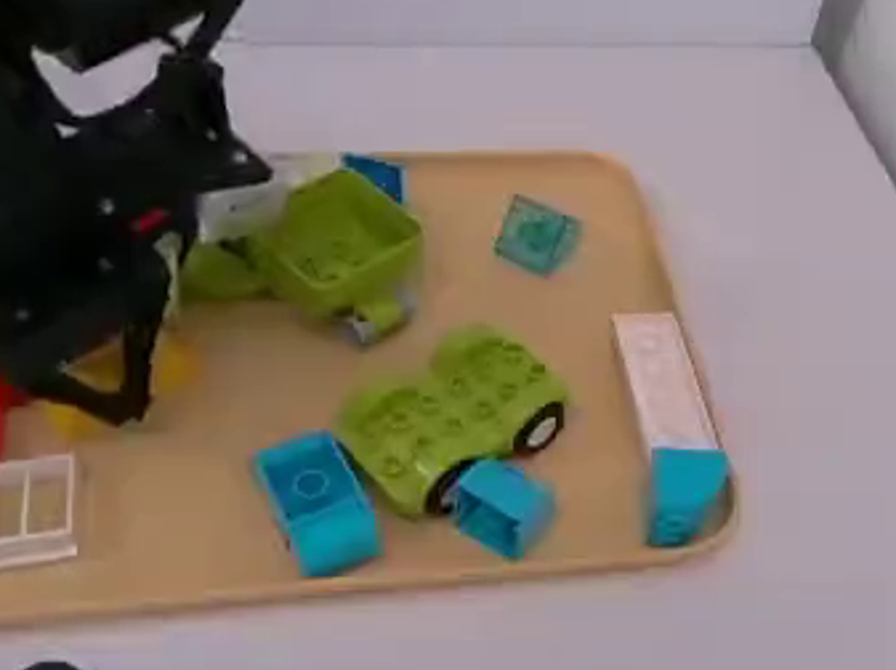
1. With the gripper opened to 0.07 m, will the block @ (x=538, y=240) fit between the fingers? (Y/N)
Y.
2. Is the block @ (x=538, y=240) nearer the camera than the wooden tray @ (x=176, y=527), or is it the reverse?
wooden tray
